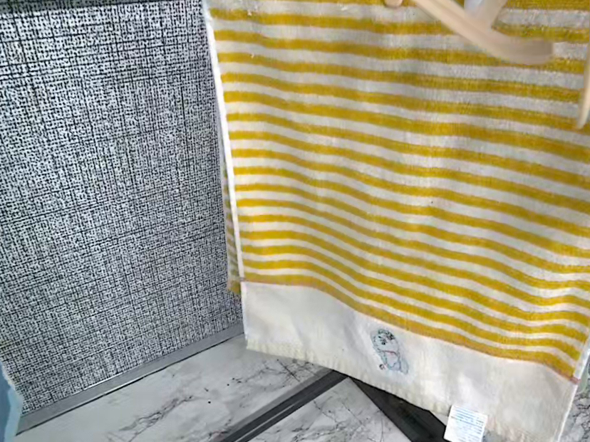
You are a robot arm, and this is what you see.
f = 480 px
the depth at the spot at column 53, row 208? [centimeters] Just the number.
54.6
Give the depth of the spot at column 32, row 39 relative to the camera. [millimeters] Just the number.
482
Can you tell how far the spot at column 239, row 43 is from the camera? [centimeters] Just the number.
39.8
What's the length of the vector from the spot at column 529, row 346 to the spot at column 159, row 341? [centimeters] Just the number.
49.8
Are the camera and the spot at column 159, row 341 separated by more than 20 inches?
Yes
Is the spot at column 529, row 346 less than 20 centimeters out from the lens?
No
